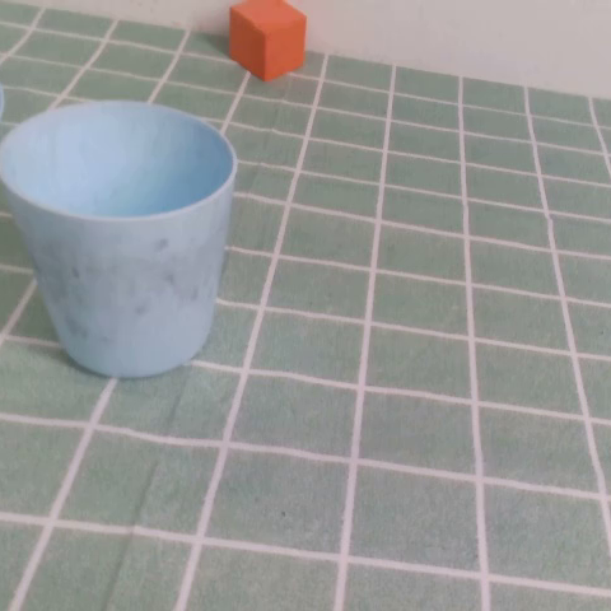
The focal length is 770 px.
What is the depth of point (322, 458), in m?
0.30
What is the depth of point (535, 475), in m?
0.32
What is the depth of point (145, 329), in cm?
29.7
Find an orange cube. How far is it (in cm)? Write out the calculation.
Position in the image: (269, 28)
Edges: (229, 40), (304, 40)
Size in the image = 304 - 229 = 75 px
Real size ≈ 5.2 cm
Distance = focal length · real size / size in the image = 770 · 5.2 / 75 = 53.4 cm
